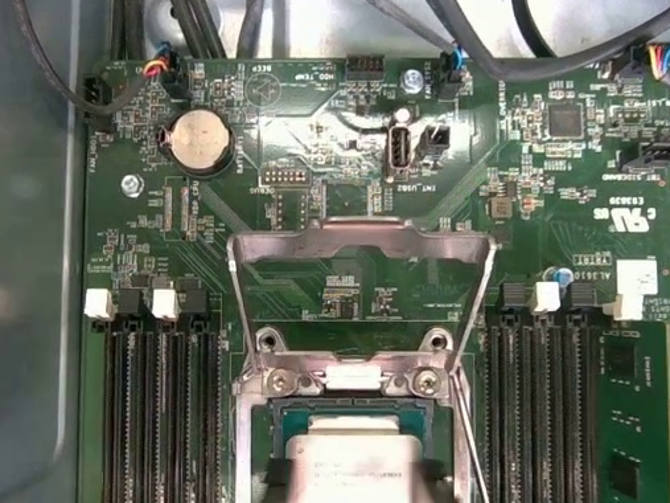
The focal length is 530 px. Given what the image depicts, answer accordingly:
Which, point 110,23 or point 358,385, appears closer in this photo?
point 358,385

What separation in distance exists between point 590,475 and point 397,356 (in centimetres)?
7.1

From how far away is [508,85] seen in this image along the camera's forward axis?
18.2 cm

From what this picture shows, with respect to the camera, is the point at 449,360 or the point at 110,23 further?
the point at 110,23

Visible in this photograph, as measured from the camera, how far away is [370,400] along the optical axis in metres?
0.165

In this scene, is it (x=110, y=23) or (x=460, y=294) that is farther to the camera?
(x=110, y=23)

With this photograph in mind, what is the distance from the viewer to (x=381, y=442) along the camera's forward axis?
0.161 m

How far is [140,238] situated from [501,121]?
12.8 centimetres

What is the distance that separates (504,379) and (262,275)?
0.086 meters

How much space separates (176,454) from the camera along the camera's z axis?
0.165 meters

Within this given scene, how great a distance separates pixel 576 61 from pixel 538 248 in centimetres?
6.2

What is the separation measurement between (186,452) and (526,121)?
157 mm

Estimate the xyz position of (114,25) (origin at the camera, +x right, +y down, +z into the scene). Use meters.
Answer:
(-0.082, -0.083, 0.196)

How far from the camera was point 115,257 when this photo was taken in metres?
0.174

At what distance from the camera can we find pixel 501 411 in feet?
0.550

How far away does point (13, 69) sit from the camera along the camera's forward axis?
14.2cm

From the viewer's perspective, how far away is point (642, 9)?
0.199 metres

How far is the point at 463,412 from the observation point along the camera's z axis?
16.8cm

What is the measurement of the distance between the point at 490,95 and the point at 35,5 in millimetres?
144

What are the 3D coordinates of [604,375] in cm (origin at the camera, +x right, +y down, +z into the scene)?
(8.3, 3.8, 16.1)

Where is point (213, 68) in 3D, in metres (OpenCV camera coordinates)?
(-0.042, -0.063, 0.182)
